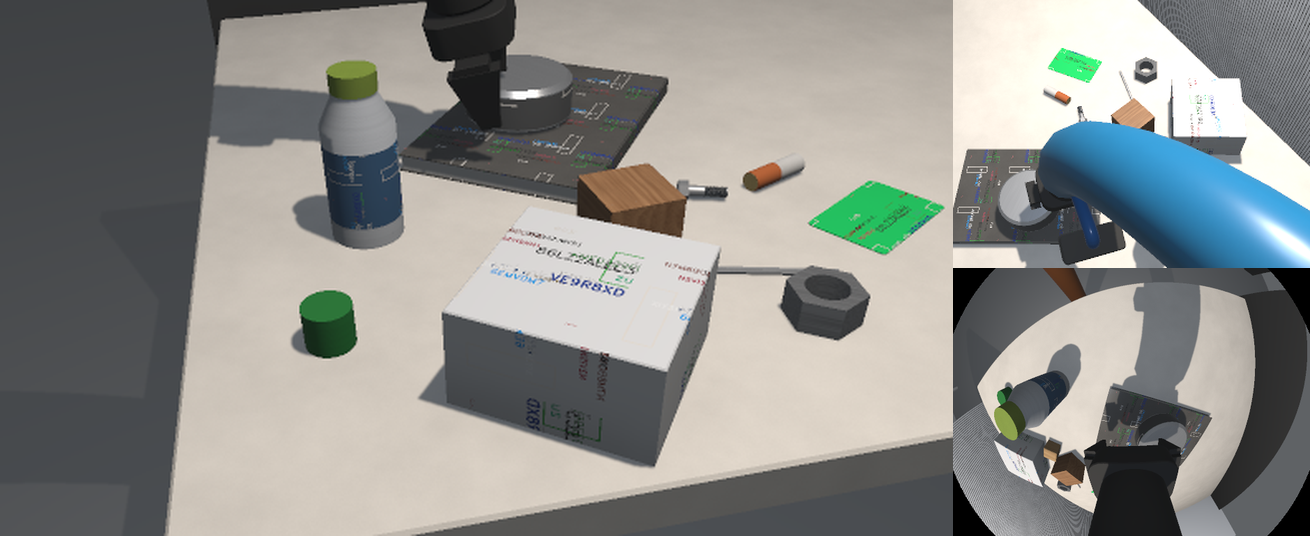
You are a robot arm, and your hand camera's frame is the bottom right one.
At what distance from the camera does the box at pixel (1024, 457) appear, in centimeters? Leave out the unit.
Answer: 13.1
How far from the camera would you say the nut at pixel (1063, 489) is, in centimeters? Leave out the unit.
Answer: 23.9
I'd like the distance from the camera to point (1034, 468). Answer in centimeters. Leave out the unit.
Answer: 14.3
